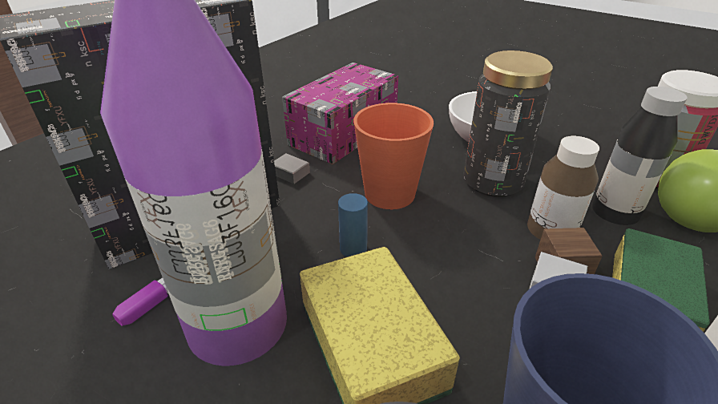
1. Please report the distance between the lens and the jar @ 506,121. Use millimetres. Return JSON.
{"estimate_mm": 423}
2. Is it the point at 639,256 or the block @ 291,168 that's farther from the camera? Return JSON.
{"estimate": "block @ 291,168"}
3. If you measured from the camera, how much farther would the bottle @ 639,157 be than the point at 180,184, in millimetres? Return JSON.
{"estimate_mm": 173}
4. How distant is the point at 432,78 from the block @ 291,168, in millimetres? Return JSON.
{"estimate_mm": 335}
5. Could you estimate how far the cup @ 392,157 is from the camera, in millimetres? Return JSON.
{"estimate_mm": 418}
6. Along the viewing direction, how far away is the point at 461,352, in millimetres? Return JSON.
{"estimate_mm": 334}
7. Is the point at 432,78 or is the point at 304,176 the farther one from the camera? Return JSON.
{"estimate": "point at 432,78"}
